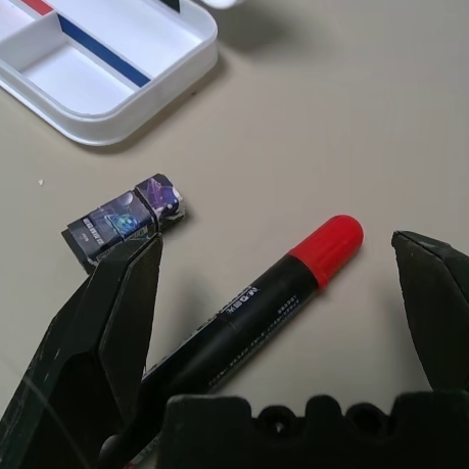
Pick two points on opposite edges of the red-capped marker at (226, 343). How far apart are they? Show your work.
Actual size ≈ 1.9 cm
Endpoints: (207, 322), (244, 363)
Apparent size = √((244 - 207)² + (363 - 322)²) = 55 px
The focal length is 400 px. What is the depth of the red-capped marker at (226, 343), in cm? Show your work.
Depth = focal length · actual size / apparent size = 400 · 1.9 / 55 = 13.8 cm
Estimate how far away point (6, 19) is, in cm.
19.2
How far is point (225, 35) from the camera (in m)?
0.213
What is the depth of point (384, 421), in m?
0.058
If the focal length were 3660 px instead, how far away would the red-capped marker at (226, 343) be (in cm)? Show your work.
Depth = focal length · actual size / apparent size = 3660 · 1.9 / 55 = 126.4 cm
